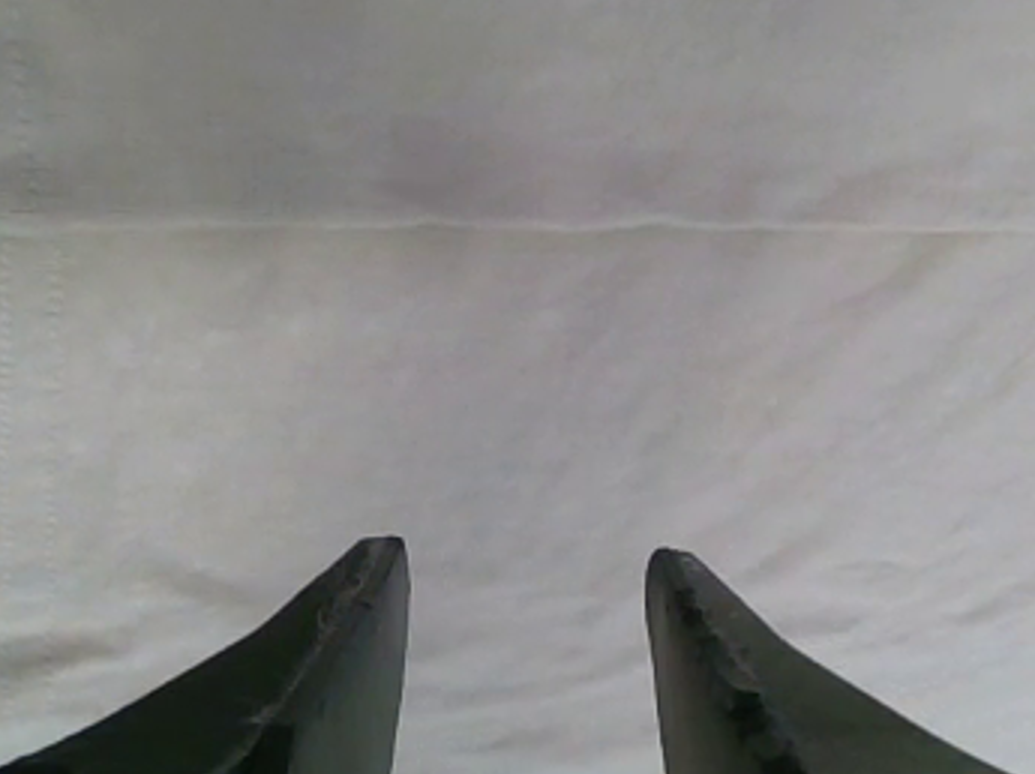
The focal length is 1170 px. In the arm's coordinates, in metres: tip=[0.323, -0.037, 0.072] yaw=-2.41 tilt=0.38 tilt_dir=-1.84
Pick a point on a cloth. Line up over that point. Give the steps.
Cloth: pixel (874, 148)
Going straight down, the gripper lands at: (415, 318)
Error right in the picture ≈ 0.081 m
Error up in the picture ≈ 0.020 m
Picture right, in the arm's axes = (cos(yaw), sin(yaw)) = (cos(-2.41), sin(-2.41)) = (-0.744, -0.668)
Picture up, in the arm's axes = (-sin(yaw), cos(yaw)) = (0.668, -0.744)
Move = error right × picture right + error up × picture up = 0.081 × (-0.744, -0.668) + 0.020 × (0.668, -0.744) = (-0.047, -0.069) m
Target = tip + move = (0.323, -0.037) + (-0.047, -0.069) = (0.276, -0.106) m
Distance to move = √((-0.047)² + (-0.069)²) = 0.083 m
Lined up before the move (within 0.02 m)? 0.083 ≥ 0.02, so no
